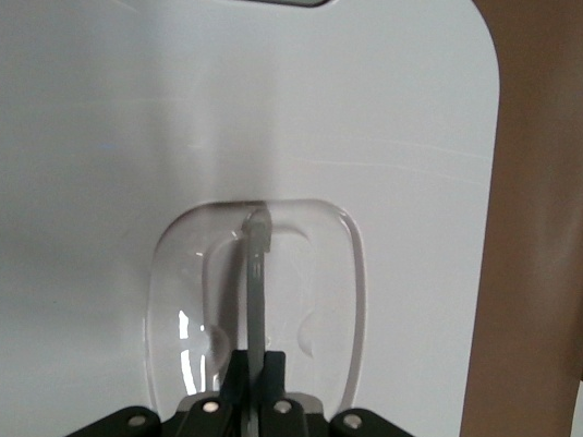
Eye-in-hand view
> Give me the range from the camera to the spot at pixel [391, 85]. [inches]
7.1
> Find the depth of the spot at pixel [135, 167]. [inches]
5.9
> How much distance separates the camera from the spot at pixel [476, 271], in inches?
8.7
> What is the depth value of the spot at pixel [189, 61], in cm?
15.0
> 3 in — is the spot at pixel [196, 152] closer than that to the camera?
No.
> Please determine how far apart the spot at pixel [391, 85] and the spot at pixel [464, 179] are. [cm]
6.0
